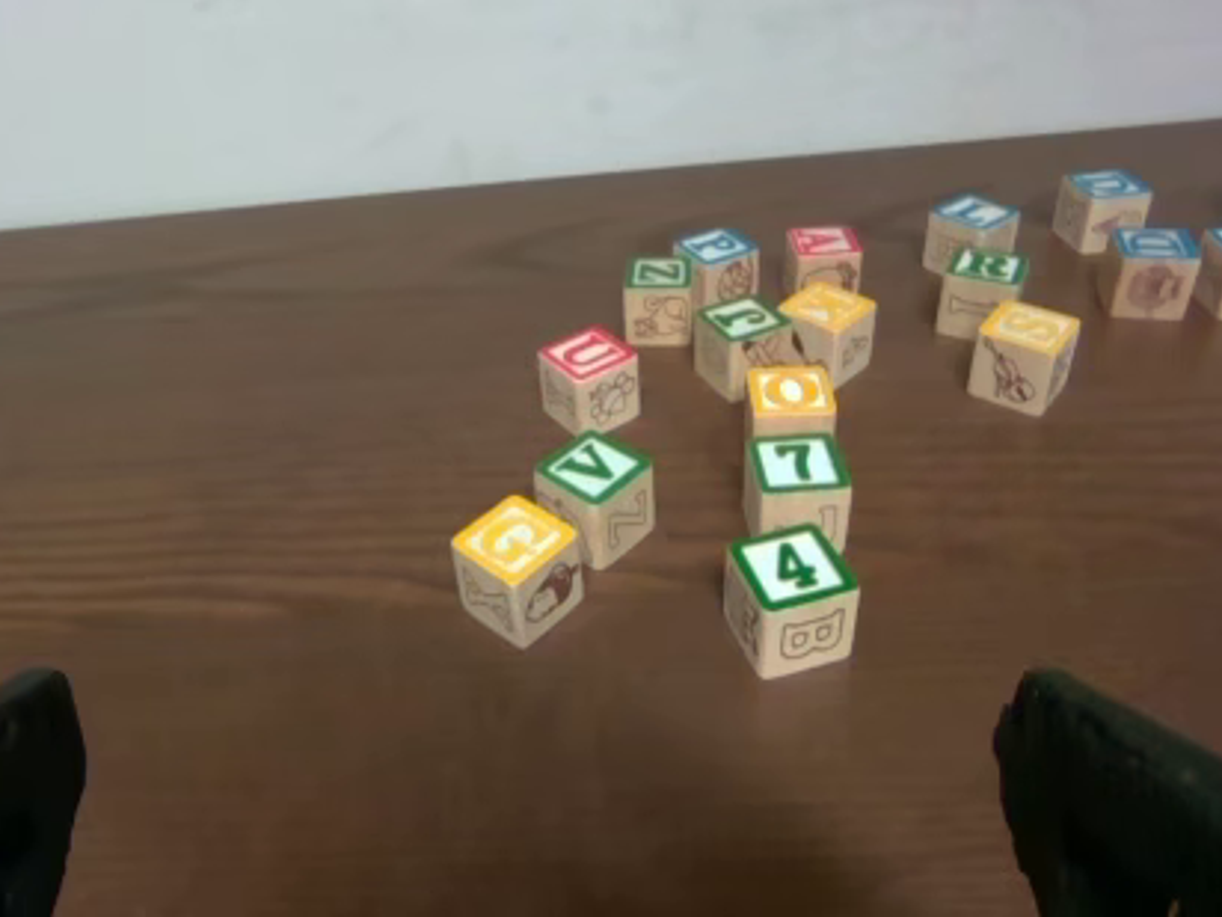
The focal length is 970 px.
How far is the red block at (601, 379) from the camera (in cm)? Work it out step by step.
Physical span ~ 3.9 cm
Edges: (541, 384), (639, 376)
Apparent span = sqrt((639 - 541)**2 + (384 - 376)**2) = 98 px
Distance = focal length * physical span / apparent span = 970 * 3.9 / 98 = 38.6 cm
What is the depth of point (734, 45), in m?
0.570
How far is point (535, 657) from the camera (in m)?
0.303
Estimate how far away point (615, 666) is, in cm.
29.7
